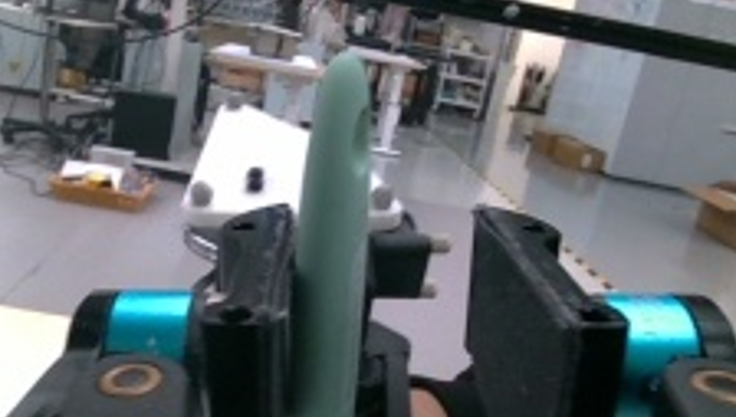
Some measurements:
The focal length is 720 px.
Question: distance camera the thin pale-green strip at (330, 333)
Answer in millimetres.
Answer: 90 mm.

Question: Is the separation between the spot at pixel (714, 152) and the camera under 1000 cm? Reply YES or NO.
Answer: YES

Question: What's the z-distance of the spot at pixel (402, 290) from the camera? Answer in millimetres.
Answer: Depth: 201 mm.

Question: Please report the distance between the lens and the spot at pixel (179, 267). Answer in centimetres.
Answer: 237 cm, roughly.

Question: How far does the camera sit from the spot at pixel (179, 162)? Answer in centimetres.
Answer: I'd estimate 344 cm.

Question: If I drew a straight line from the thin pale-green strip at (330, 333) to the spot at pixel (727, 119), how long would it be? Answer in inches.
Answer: Roughly 215 in in a straight line.

